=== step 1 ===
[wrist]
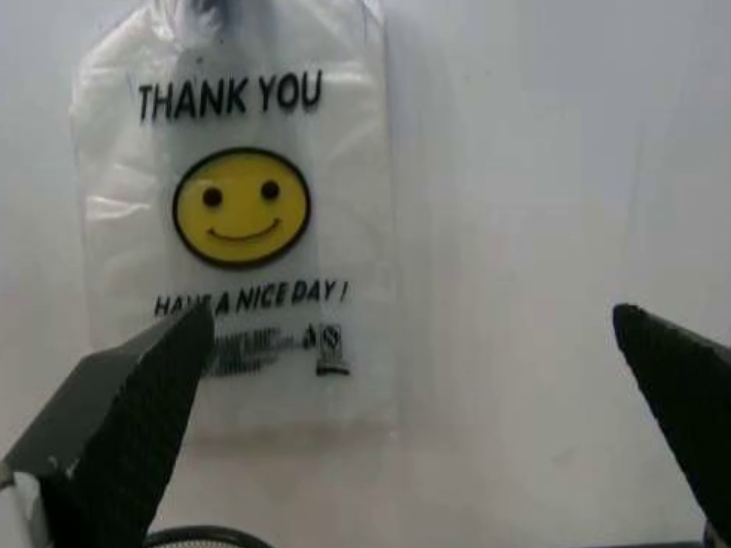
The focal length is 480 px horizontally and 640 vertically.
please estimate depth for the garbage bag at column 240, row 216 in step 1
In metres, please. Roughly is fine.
0.48 metres
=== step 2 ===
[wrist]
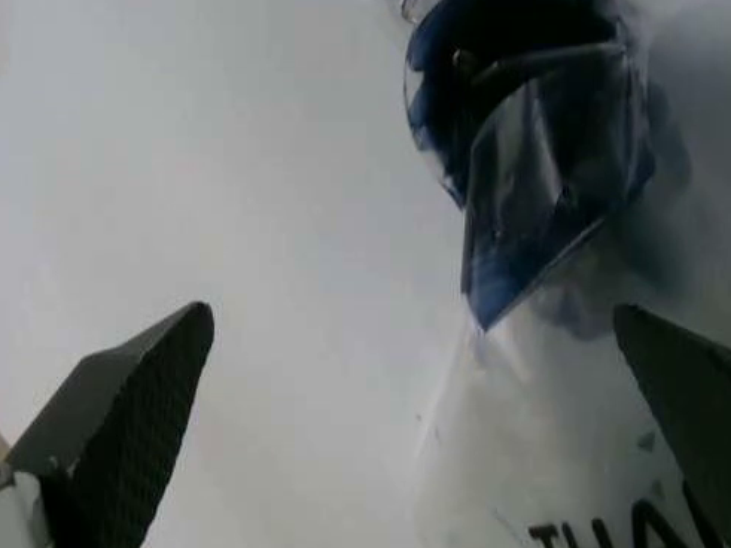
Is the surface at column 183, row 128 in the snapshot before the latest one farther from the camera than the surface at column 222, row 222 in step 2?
yes
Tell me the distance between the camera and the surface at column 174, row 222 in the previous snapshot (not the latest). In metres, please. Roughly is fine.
0.48 metres
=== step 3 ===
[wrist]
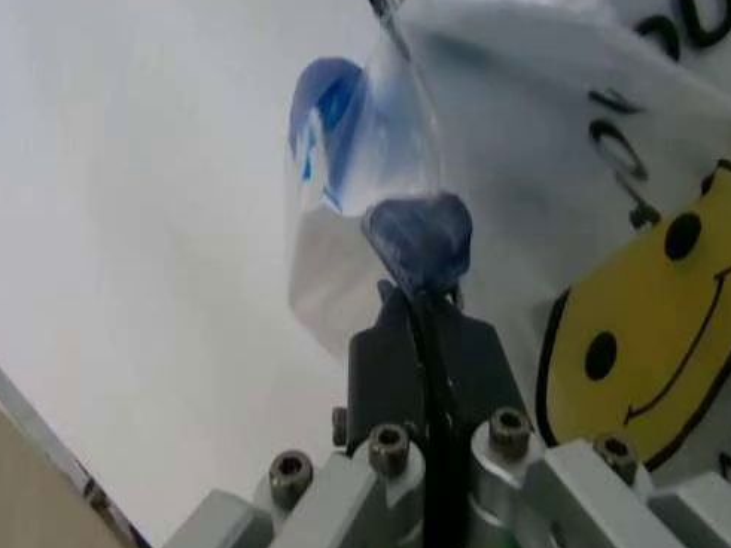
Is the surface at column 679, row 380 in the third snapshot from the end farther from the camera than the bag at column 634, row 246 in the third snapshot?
no
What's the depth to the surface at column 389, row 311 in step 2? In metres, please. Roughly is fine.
0.23 metres
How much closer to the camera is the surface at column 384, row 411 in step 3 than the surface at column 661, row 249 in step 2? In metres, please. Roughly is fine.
0.04 metres
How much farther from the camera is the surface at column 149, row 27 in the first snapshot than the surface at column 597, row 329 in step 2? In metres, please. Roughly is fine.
0.29 metres
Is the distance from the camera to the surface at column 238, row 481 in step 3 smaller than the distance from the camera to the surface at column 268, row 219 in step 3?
no
